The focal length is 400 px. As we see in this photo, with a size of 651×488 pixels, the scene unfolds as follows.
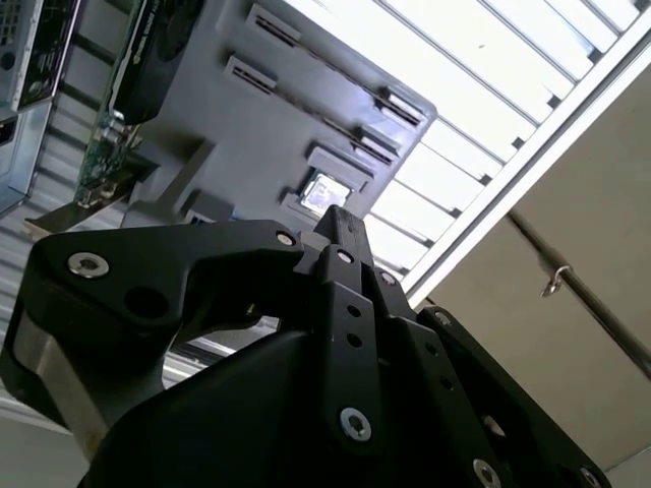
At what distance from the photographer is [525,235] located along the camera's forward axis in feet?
1.944

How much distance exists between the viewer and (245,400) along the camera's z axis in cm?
6.5

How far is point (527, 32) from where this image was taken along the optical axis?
0.969ft

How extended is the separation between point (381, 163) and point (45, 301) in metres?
0.300

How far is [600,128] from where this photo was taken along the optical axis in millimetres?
1146

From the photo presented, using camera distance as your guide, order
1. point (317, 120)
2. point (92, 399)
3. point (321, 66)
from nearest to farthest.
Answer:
1. point (92, 399)
2. point (321, 66)
3. point (317, 120)

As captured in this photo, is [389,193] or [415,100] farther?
[389,193]

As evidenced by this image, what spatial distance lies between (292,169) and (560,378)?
188.4 cm

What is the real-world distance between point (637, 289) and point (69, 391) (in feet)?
6.128

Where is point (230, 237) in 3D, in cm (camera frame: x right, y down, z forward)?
(-2.3, -0.1, 9.8)

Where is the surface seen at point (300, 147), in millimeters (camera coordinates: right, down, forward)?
(-19, -78, 331)

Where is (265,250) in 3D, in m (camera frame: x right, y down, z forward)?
(-0.015, 0.002, 0.100)

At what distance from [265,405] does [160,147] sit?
0.308 meters

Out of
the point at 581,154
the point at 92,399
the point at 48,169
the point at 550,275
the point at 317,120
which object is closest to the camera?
the point at 92,399

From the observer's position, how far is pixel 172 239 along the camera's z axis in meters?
0.087

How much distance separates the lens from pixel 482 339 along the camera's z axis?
1596 mm

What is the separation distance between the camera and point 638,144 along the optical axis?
3.865 feet

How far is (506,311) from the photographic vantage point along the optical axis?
152.4cm

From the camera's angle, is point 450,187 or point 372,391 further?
point 450,187

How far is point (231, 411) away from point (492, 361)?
7.3cm

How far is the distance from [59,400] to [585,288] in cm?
54.0

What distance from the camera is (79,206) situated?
0.881ft

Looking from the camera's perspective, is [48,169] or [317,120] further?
[48,169]
